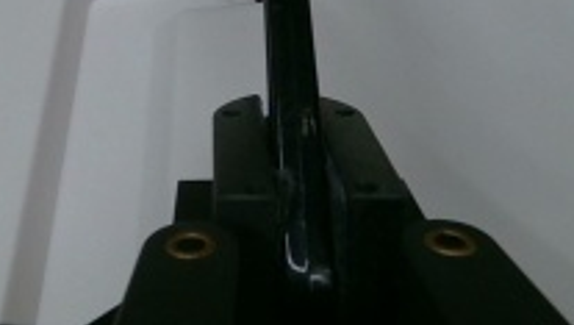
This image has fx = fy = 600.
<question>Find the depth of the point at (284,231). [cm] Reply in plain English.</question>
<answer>About 8.2 centimeters.</answer>
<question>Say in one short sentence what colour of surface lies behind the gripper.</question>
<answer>A pale grey or white surface lies behind the gripper.</answer>
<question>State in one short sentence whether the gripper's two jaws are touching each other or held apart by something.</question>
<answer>The jaws are held apart by a glossy black bar between them.</answer>
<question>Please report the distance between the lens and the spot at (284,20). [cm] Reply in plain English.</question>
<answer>The camera is 9.8 centimeters from the spot at (284,20).</answer>
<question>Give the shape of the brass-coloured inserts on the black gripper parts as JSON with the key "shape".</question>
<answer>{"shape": "ring"}</answer>
